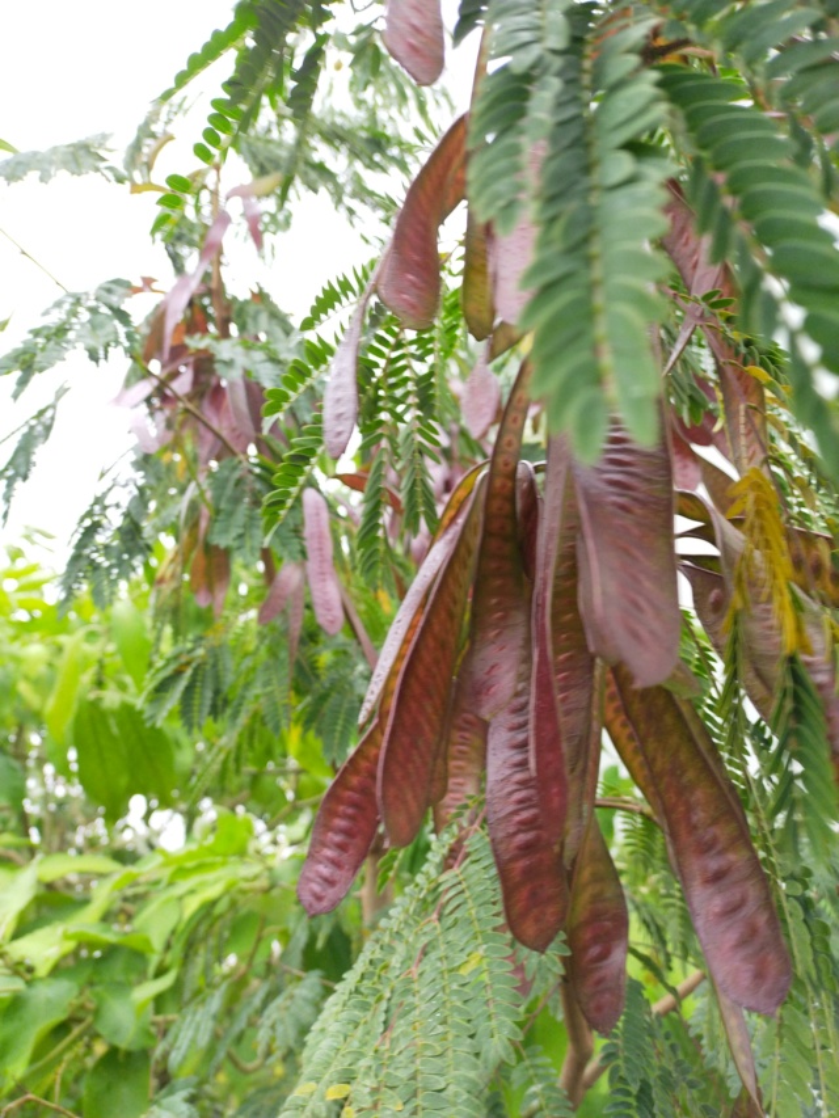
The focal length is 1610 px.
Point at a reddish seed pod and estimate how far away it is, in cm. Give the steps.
Location: (426, 692)
Endpoints: (392, 842), (479, 482)
Apparent size = sqrt((479 - 392)^2 + (842 - 482)^2) = 370 px
Actual size: about 11.0 cm
Distance from the camera = focal length * actual size / apparent size = 1610 * 11.0 / 370 = 47.9 cm
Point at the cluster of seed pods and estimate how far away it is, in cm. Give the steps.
Location: (540, 718)
Endpoints: (525, 362), (614, 1022)
Apparent size = sqrt((614 - 525)^2 + (1022 - 362)^2) = 666 px
Actual size: about 19.6 cm
Distance from the camera = focal length * actual size / apparent size = 1610 * 19.6 / 666 = 47.4 cm
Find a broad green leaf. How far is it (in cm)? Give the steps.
Location: (67, 687)
Endpoints: (57, 743), (81, 629)
Apparent size = sqrt((81 - 57)^2 + (743 - 629)^2) = 116 px
Actual size: about 8.2 cm
Distance from the camera = focal length * actual size / apparent size = 1610 * 8.2 / 116 = 113.8 cm
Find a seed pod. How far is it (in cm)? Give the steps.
Location: (569, 666)
Endpoints: (561, 450), (573, 859)
Apparent size = sqrt((573 - 561)^2 + (859 - 450)^2) = 409 px
Actual size: about 11.8 cm
Distance from the camera = focal length * actual size / apparent size = 1610 * 11.8 / 409 = 46.4 cm
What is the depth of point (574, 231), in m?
0.331
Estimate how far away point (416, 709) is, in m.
0.480
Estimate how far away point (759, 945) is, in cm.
44.5
